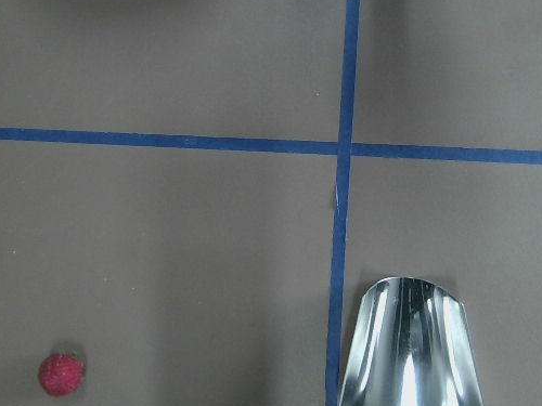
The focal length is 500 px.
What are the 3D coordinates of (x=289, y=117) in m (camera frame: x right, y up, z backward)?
(0.015, 0.066, -0.386)

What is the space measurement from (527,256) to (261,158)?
20.9cm

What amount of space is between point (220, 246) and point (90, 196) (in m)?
0.11

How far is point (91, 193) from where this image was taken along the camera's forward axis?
15.69 inches

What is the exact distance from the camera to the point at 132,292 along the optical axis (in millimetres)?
393

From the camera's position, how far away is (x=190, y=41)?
39.4 cm

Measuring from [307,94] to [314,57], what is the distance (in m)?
0.03

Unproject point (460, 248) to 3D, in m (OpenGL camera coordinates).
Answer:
(0.140, -0.034, -0.372)

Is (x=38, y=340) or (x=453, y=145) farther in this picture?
(x=38, y=340)

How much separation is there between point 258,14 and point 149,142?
13.2 centimetres

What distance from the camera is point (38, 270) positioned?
401 millimetres

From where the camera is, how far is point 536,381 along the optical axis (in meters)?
0.36

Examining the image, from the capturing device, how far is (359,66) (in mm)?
382

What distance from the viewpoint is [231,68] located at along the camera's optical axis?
0.39m

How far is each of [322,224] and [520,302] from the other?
0.506ft

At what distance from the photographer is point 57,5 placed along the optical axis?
1.328 feet

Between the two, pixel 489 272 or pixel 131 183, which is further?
pixel 131 183

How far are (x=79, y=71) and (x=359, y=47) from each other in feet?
0.73

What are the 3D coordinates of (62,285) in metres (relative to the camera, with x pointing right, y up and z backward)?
(-0.166, -0.065, -0.399)

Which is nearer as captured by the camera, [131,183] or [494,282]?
[494,282]

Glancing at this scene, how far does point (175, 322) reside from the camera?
0.39m
